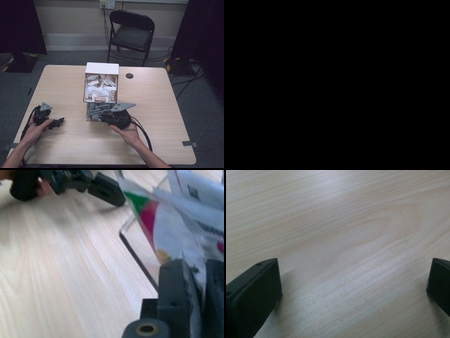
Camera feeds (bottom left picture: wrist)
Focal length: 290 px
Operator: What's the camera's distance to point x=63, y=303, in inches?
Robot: Around 9.4 inches.
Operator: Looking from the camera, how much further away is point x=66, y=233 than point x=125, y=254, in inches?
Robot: 1.9 inches farther.
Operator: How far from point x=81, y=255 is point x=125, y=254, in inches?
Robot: Somewhere around 1.6 inches.
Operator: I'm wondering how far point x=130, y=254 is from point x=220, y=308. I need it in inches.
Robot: Around 7.1 inches.
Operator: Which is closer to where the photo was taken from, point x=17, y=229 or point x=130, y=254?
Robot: Point x=130, y=254 sits closer.
